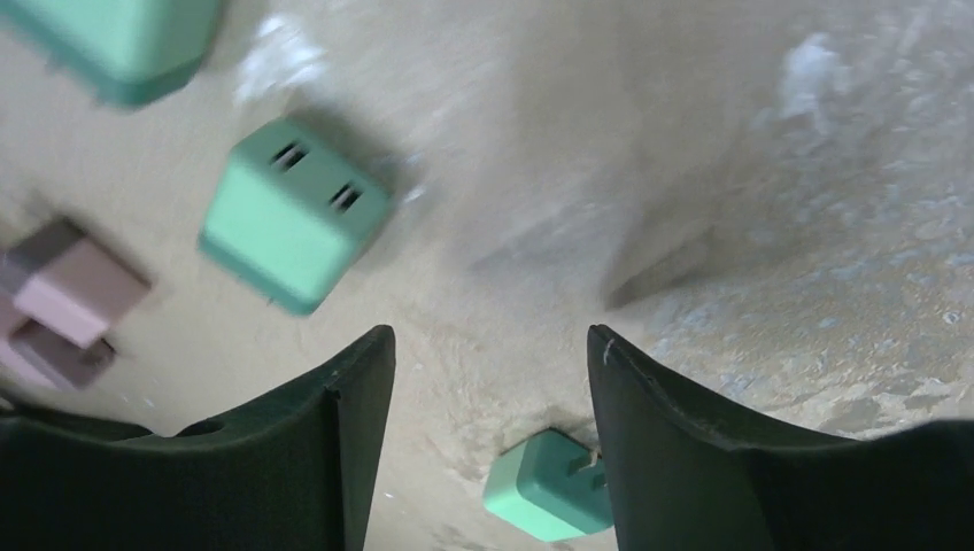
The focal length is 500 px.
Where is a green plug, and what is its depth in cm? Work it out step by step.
Position in the image: (299, 209)
Edges: (225, 169), (352, 262)
Size in pixels = √((352 − 225)² + (262 − 169)²) = 157 px
Actual size ≈ 3.9 cm
Distance = focal length × actual size / size in pixels = 500 × 3.9 / 157 = 12.4 cm
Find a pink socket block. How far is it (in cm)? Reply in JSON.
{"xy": [83, 292], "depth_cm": 20.0}
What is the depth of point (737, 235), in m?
0.126
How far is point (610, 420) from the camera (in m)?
0.120
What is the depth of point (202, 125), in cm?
15.2
